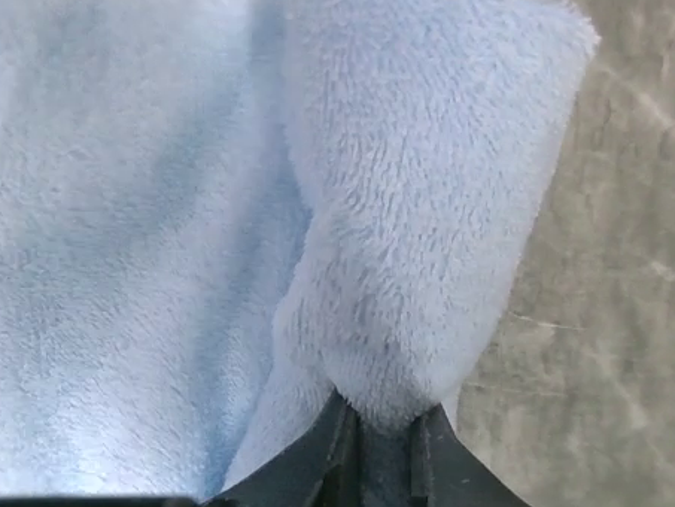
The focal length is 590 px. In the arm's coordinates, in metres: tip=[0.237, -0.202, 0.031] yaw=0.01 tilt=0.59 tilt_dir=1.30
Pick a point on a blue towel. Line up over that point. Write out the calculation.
Blue towel: pixel (234, 202)
Going straight down, the gripper lands at: (383, 372)
Gap right in the picture ≈ -0.037 m
Gap up in the picture ≈ 0.049 m
Picture right, in the arm's axes = (cos(yaw), sin(yaw)) = (cos(0.01), sin(0.01)) = (1.000, 0.010)
Picture up, in the arm's axes = (-sin(yaw), cos(yaw)) = (-0.010, 1.000)
Move = gap right * picture right + gap up * picture up = -0.037 * (1.000, 0.010) + 0.049 * (-0.010, 1.000) = (-0.037, 0.049) m
Goal = tip + move = (0.237, -0.202) + (-0.037, 0.049) = (0.200, -0.153) m
Distance to move = sqrt((-0.037)^2 + 0.049^2) = 0.061 m
Lined up to begin with (within 0.02 m)? 0.061 >= 0.02, so no
